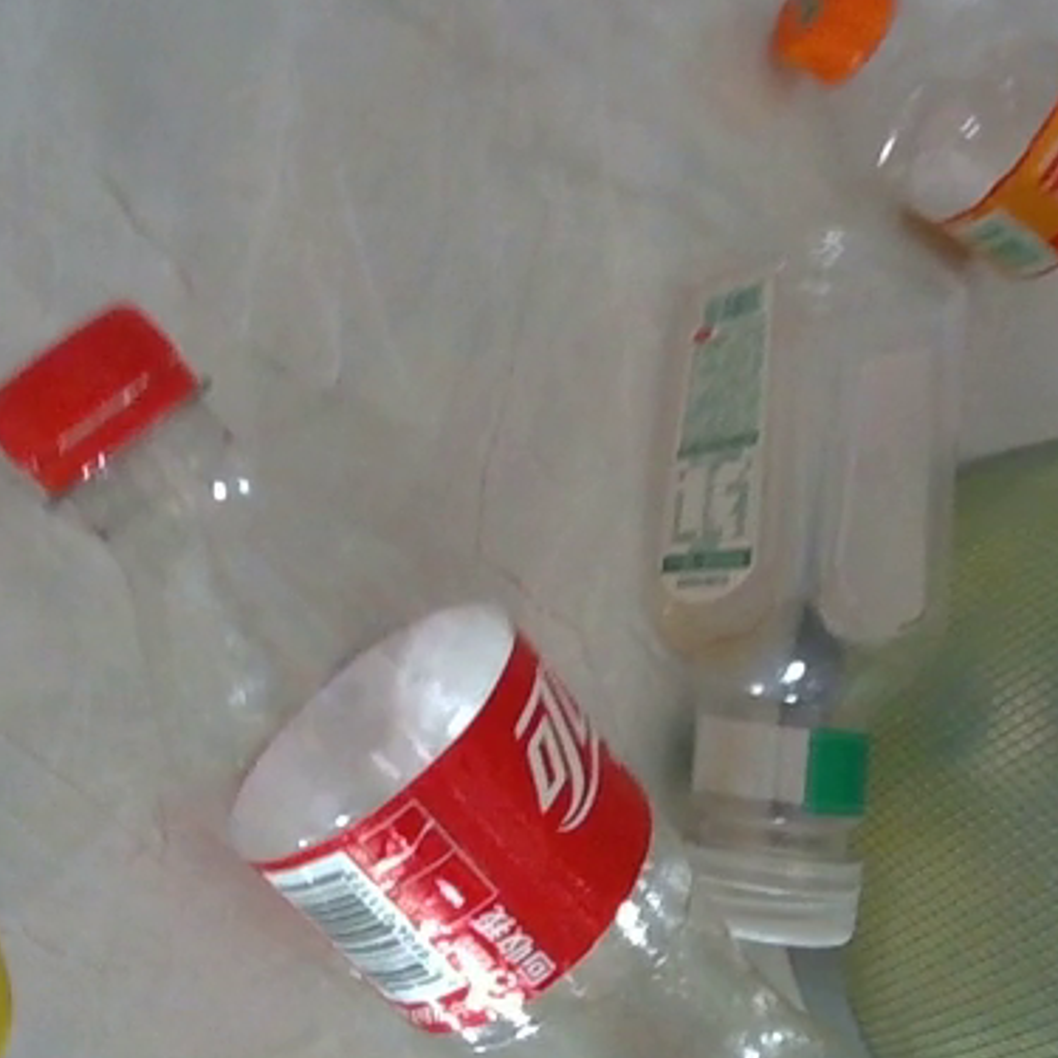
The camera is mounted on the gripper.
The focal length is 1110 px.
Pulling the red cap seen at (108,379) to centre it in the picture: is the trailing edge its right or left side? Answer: Left
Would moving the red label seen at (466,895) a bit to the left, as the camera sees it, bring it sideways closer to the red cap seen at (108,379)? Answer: Yes
